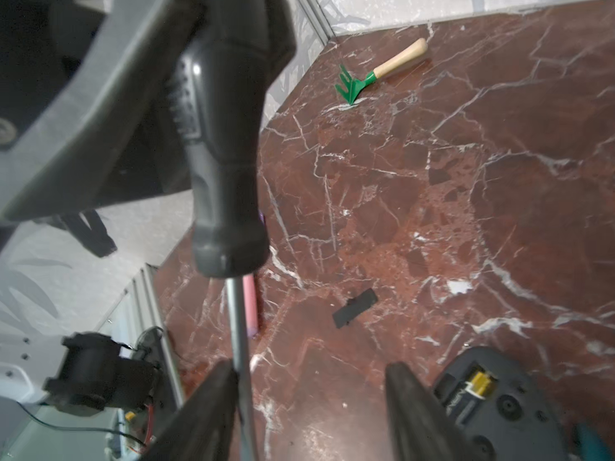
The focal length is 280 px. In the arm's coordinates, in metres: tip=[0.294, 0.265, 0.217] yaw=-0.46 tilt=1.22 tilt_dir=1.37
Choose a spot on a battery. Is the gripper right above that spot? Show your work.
Battery: at (466, 396)
Spot straight below the gripper: (458, 420)
Error right in the image: about 0.019 m
Error up in the image: about 0.009 m
Image right, in the arm's axes = (cos(yaw), sin(yaw)) = (cos(-0.46), sin(-0.46)) = (0.896, -0.444)
Image up, in the arm's axes = (-sin(yaw), cos(yaw)) = (0.444, 0.896)
Move = error right * image right + error up * image up = 0.019 * (0.896, -0.444) + 0.009 * (0.444, 0.896) = (0.021, 0.000) m
Goal = tip + move = (0.294, 0.265) + (0.021, 0.000) = (0.315, 0.265) m
Distance to move = sqrt(0.021^2 + 0.000^2) = 0.021 m
Lined up (within 0.02 m)? 0.021 >= 0.02, so no
